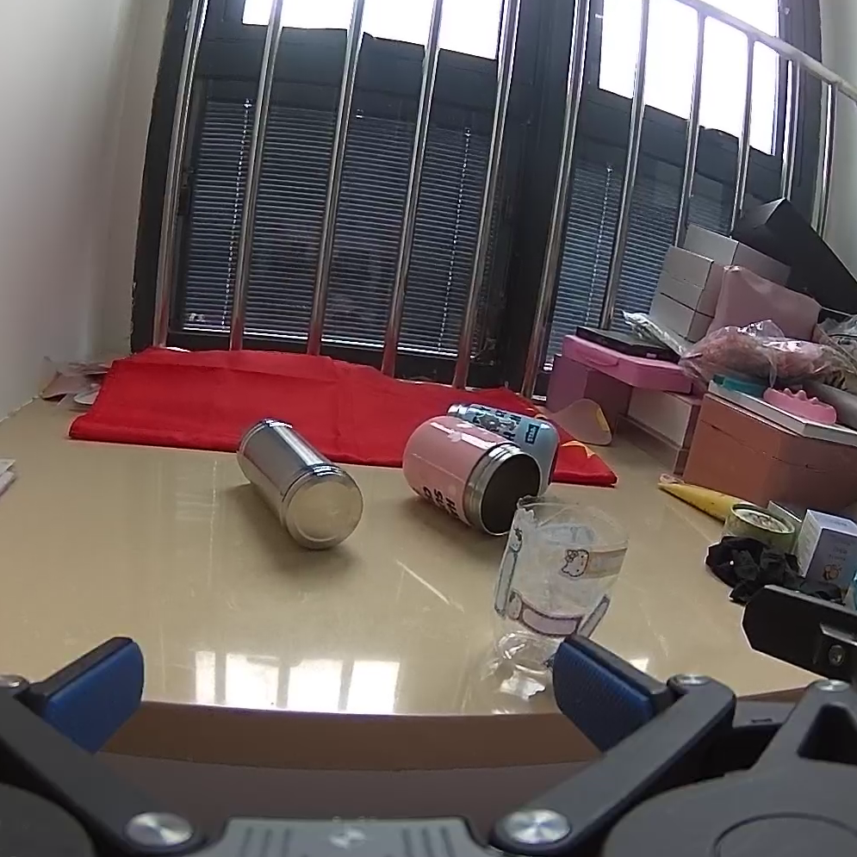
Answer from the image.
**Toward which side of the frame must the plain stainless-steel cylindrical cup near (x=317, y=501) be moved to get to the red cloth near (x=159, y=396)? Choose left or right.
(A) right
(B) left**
B

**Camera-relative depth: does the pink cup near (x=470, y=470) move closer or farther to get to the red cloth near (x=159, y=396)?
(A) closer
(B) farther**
B

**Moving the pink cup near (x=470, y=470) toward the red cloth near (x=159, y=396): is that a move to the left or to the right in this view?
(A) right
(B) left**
B

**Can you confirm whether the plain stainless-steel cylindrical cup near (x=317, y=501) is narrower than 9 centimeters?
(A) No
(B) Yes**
B

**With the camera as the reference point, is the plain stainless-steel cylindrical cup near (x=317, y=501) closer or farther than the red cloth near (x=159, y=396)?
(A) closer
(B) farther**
A

